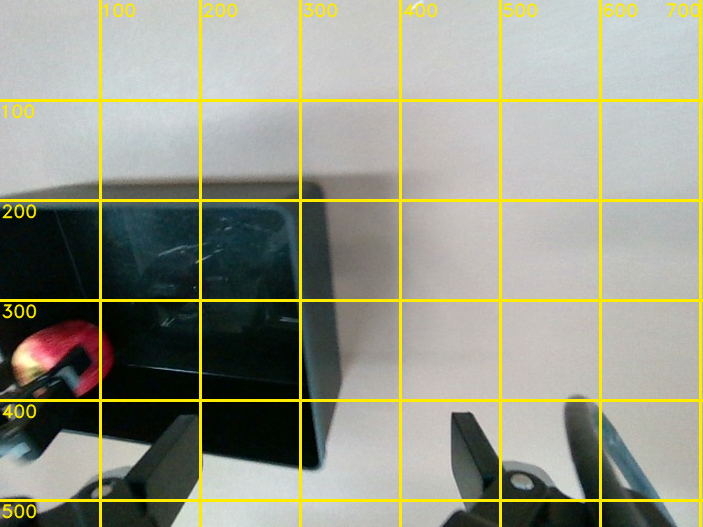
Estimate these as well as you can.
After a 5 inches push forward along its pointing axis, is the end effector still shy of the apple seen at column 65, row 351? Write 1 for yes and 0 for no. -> 1
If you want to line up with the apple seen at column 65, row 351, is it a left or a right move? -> left
